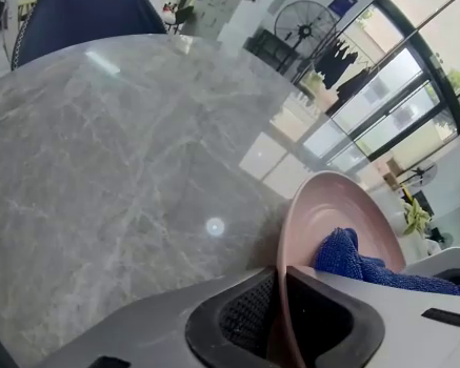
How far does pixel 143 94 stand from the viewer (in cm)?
15.5

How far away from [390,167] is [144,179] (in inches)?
160.31

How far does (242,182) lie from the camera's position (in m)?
0.146

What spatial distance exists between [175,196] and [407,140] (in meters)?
4.522

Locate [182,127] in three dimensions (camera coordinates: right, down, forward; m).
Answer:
(-0.046, -0.053, 0.152)

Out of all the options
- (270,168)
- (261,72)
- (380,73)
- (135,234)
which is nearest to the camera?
(135,234)

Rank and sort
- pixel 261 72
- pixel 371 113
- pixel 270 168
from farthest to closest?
pixel 371 113 → pixel 261 72 → pixel 270 168

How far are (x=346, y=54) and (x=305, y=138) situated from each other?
305.1cm

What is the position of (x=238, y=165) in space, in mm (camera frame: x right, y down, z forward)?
(8, -18, 155)

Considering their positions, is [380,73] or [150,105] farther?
[380,73]

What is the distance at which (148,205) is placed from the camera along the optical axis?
106 millimetres

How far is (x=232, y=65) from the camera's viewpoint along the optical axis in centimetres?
29.2

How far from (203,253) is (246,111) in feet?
0.617

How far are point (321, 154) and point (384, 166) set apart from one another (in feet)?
11.941

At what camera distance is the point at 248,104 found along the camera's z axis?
0.229 metres

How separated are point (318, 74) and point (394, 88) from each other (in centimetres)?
167.9

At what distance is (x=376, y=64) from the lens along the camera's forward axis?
1726mm

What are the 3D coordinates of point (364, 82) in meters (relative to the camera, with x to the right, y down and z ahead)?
(2.442, -2.070, 2.058)

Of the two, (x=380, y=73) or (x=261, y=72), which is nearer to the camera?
(x=261, y=72)

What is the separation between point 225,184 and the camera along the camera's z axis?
13.8cm

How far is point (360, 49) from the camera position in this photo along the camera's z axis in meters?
1.641

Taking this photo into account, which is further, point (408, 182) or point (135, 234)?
point (408, 182)

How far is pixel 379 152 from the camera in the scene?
8.674ft
